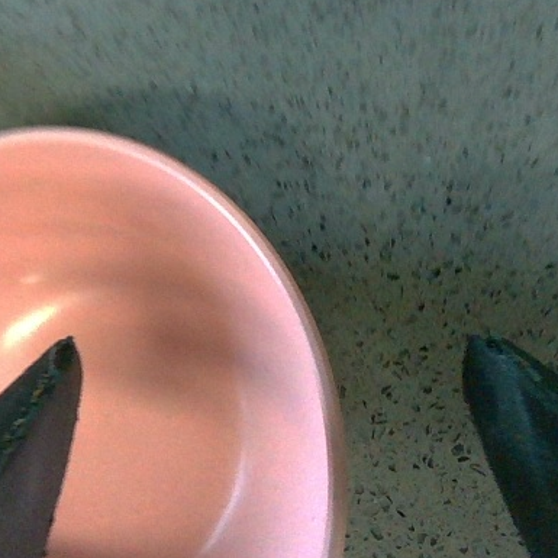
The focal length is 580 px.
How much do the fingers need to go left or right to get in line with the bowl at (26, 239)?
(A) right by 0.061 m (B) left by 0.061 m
(B) left by 0.061 m
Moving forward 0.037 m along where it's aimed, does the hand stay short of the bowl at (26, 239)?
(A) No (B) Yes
(B) Yes
